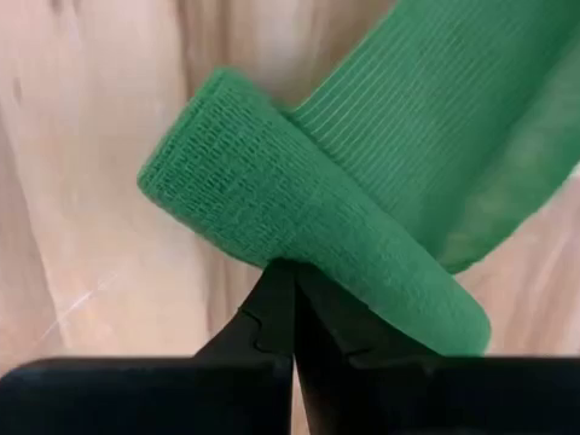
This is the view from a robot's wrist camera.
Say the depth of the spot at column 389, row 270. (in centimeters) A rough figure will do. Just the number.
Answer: 12
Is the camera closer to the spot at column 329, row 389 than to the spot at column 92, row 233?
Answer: yes
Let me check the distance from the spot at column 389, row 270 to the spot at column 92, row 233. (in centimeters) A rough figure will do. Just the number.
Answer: 9
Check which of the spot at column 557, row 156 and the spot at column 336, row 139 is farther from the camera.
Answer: spot at column 557, row 156
